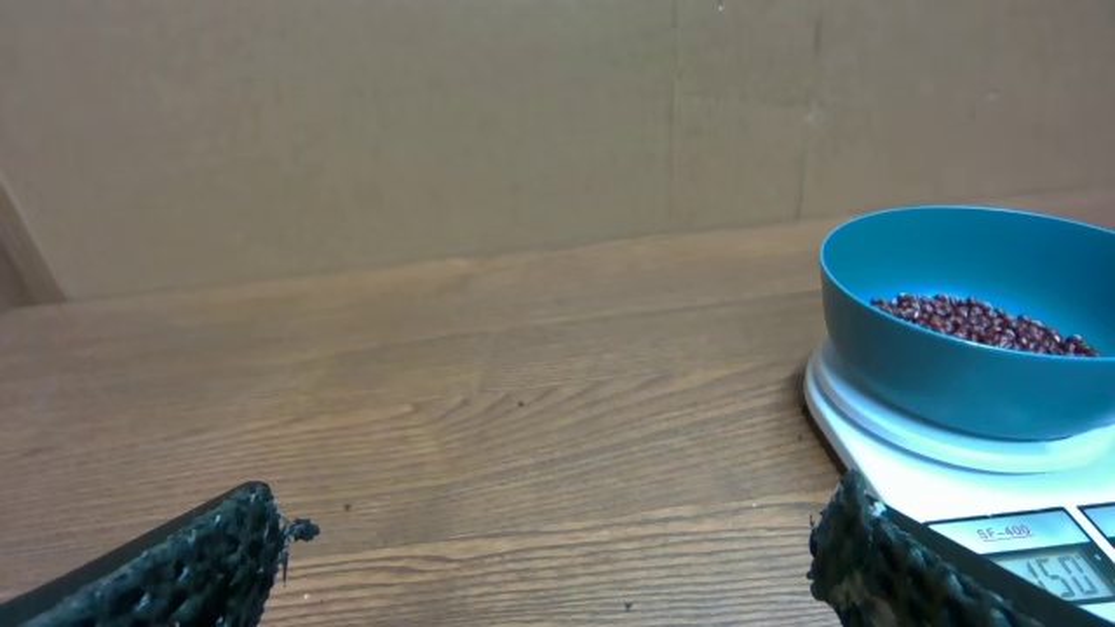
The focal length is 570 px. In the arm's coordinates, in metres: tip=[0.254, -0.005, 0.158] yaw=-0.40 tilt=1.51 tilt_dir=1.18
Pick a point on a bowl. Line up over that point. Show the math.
Bowl: at (943, 384)
Where the gripper would land: below the picture
Error right in the picture: about 0.169 m
Error up in the picture: about 0.141 m
Picture right, in the arm's axes = (cos(yaw), sin(yaw)) = (cos(-0.40), sin(-0.40)) = (0.921, -0.389)
Picture up, in the arm's axes = (-sin(yaw), cos(yaw)) = (0.389, 0.921)
Move = error right * picture right + error up * picture up = 0.169 * (0.921, -0.389) + 0.141 * (0.389, 0.921) = (0.210, 0.064) m
Target = tip + move = (0.254, -0.005) + (0.210, 0.064) = (0.464, 0.059) m
Distance to move = sqrt(0.210^2 + 0.064^2) = 0.220 m
Lined up already (within 0.02 m)? 0.220 >= 0.02, so no
